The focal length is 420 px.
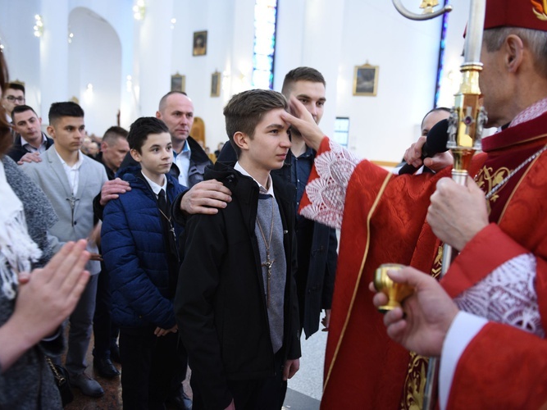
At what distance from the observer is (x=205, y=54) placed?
1639 cm

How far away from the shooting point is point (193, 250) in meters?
1.57

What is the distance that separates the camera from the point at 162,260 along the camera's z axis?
233 cm

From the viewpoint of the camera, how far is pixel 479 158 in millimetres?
1533

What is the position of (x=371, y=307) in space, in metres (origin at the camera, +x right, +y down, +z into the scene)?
(0.37, 0.38, 1.56)

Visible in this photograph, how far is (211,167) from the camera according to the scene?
5.97 feet

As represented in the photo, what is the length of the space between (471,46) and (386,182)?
1.98 feet

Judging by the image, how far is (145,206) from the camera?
2339 millimetres

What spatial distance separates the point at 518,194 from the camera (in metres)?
1.12

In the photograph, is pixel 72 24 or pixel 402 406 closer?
pixel 402 406

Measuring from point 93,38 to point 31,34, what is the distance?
591 cm

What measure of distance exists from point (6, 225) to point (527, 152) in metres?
1.44

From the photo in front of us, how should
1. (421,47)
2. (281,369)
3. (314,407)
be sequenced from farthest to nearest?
(421,47), (314,407), (281,369)

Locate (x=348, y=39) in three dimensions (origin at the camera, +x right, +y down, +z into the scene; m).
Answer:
(2.87, -6.37, 16.11)

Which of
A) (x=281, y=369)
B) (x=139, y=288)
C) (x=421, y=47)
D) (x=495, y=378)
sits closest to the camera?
(x=495, y=378)

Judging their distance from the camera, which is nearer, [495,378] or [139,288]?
[495,378]

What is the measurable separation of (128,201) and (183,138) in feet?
3.80

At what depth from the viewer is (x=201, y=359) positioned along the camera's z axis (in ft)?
5.05

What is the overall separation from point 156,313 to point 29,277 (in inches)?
47.9

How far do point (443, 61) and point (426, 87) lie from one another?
1035 millimetres

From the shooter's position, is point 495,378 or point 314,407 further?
point 314,407

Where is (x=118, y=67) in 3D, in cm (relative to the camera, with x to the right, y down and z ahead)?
(-746, -661, 2012)

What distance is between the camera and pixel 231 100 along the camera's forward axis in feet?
6.31
